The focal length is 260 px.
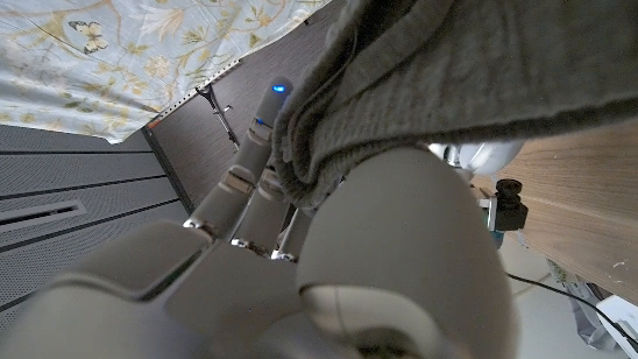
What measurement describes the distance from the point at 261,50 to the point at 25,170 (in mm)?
1417

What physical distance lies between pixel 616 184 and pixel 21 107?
3.172 feet

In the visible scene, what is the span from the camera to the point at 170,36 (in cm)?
62.3

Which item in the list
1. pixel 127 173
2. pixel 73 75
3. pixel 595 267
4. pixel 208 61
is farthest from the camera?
pixel 127 173

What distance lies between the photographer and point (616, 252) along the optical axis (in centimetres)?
28.1

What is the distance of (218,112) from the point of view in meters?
1.911

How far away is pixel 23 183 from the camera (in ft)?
3.754

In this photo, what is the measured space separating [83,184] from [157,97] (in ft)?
3.344

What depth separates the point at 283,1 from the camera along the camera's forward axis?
2.471 ft

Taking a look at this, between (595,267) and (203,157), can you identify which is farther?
(203,157)

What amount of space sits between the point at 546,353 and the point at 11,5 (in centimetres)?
188.5

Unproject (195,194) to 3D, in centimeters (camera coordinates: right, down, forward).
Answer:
(-98.8, 11.1, 203.0)

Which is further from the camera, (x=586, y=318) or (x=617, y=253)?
(x=586, y=318)

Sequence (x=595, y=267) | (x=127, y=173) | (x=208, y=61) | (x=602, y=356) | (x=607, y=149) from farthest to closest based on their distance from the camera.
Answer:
(x=127, y=173)
(x=602, y=356)
(x=208, y=61)
(x=595, y=267)
(x=607, y=149)

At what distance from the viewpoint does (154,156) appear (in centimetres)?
197.4

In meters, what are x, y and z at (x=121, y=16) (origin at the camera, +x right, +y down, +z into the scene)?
(-0.382, -0.288, 0.510)

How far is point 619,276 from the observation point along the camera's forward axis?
0.956ft

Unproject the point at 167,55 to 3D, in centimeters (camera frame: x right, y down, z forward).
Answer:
(-38.6, -28.8, 66.7)

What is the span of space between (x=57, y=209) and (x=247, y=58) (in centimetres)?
135.5

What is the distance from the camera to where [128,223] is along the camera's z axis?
1.508m

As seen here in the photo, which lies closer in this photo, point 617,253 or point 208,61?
point 617,253

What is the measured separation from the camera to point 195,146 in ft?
6.494

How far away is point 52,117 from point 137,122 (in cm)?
23.9
